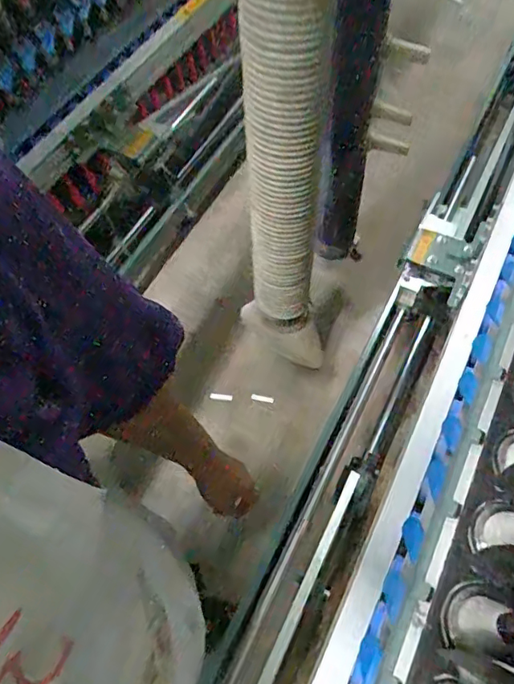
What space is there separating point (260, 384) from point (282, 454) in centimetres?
21.1

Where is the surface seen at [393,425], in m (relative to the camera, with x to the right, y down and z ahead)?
(0.344, 0.211, 1.323)

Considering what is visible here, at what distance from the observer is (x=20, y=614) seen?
0.715 feet

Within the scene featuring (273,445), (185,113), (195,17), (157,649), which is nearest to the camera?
(157,649)

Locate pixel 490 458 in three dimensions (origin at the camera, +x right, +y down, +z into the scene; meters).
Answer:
(0.203, 0.101, 0.455)

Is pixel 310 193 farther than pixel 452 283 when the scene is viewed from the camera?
No

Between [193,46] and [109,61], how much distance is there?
45.0cm

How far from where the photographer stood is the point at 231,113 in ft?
6.12

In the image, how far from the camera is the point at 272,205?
35.55 inches

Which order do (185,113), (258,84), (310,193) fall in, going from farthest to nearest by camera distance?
(185,113) → (310,193) → (258,84)

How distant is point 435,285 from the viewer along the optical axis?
1.13 m

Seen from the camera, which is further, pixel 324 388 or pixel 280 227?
pixel 324 388

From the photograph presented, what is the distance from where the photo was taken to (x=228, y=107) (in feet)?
6.23

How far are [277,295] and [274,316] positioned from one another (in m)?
0.08

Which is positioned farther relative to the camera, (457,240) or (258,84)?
(457,240)

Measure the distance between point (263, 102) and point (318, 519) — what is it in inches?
38.82

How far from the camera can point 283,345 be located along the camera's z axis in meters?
1.33

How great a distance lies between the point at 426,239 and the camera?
45.32 inches

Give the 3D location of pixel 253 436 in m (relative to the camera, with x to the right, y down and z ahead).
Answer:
(-0.008, 0.263, 1.484)

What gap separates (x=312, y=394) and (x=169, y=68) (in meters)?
1.32

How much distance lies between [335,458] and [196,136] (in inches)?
51.94

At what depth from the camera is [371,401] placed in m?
1.35

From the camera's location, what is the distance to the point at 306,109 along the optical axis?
2.372ft
